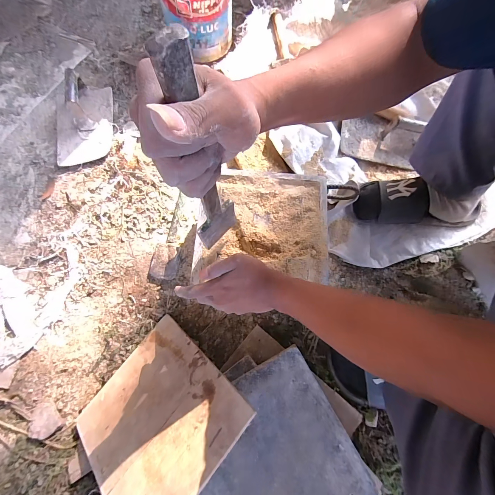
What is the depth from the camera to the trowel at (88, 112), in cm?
63.2
